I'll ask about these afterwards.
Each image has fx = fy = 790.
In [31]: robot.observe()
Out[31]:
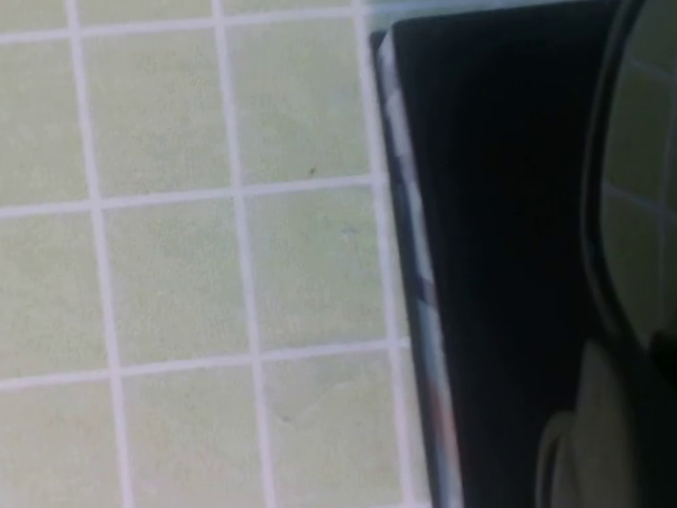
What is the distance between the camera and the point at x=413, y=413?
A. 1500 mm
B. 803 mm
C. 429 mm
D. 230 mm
D
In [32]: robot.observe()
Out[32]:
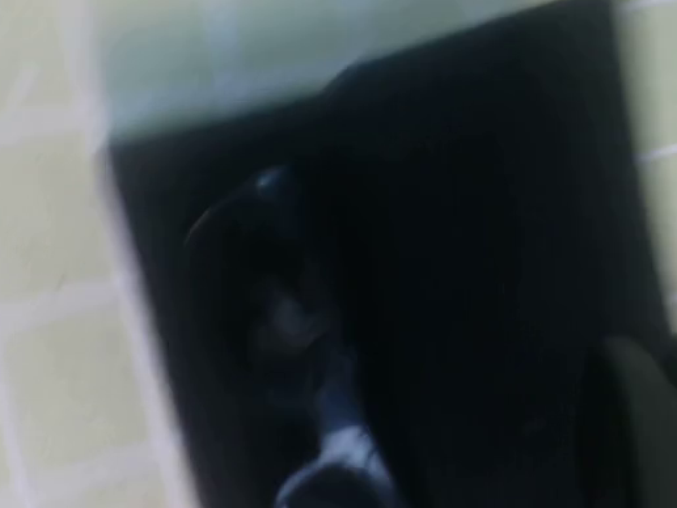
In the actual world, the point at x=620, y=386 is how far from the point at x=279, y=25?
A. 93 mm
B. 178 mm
B
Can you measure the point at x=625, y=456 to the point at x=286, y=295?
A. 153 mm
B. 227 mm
A
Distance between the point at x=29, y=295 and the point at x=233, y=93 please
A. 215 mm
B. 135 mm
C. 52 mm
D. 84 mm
D
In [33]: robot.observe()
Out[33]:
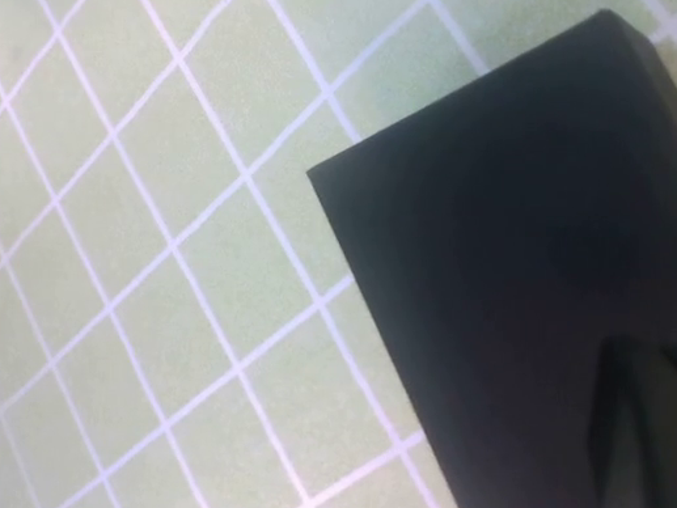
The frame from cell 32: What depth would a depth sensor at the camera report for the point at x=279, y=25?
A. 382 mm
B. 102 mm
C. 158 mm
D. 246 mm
D
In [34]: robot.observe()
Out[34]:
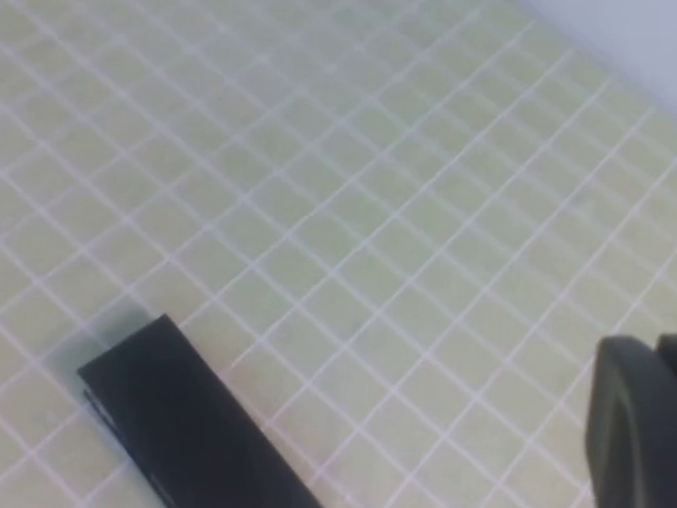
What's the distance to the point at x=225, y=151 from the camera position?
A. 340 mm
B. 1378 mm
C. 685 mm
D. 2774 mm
C
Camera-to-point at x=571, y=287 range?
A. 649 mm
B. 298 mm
A
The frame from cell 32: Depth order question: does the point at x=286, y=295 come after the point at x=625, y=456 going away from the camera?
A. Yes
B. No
A
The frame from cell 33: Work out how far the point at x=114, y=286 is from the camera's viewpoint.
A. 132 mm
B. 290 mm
B
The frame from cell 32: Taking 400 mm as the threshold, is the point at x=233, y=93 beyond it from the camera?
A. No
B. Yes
A
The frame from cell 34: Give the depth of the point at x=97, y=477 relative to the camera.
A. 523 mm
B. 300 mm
A
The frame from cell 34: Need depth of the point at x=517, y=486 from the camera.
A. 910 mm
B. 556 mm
B
